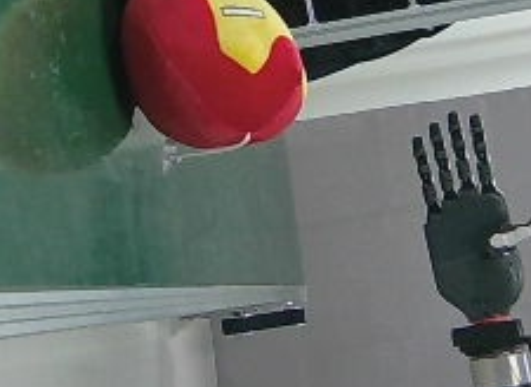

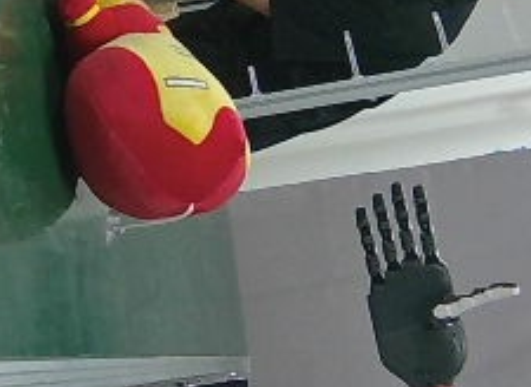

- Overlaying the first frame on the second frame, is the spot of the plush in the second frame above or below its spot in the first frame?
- below
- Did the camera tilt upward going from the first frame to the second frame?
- yes
